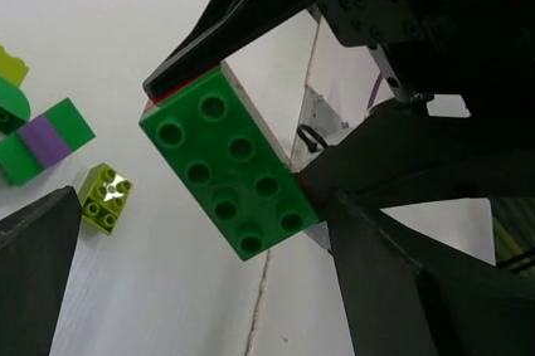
If I crop a thin strip at a time from the right side, which of the green brick at (202, 128) or the purple brick at (48, 147) stays in the picture longer? -> the purple brick
Imagine looking back at the camera from the far side of the scene. Would the purple brick at (48, 147) be on your right or left compared to the green brick at (202, 128)? -> right
Moving the green brick at (202, 128) and the purple brick at (48, 147) only sideways so that one eclipses the other as seen from the camera, which does the eclipsing, the purple brick at (48, 147) or the green brick at (202, 128)? -> the green brick
